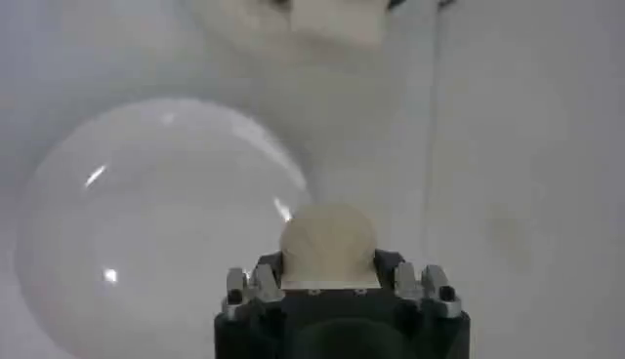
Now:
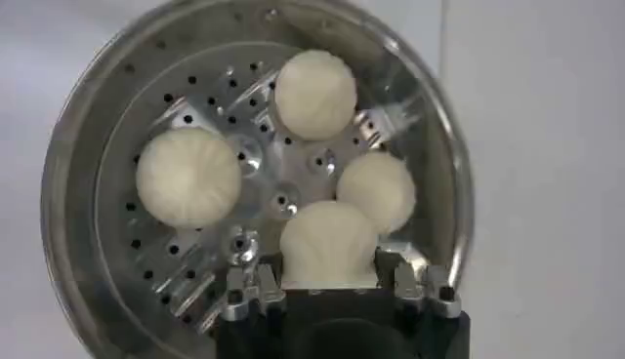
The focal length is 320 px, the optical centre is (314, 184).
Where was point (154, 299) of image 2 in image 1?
out of view
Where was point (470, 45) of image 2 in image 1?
out of view
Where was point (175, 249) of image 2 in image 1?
out of view
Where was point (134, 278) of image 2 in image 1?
out of view
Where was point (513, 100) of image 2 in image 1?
out of view
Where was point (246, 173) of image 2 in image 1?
out of view
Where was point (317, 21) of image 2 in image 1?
out of view
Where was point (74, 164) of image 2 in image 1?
out of view
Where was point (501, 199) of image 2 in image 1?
out of view
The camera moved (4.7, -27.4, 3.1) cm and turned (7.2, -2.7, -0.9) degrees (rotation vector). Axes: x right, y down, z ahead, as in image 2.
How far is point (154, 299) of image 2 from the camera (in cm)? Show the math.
Same point in image 1: out of view, so can't triangulate
Depth by eye ≈ 23.6 cm
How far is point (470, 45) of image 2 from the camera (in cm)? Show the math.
Same point in image 1: out of view, so can't triangulate
Depth by eye ≈ 47.2 cm
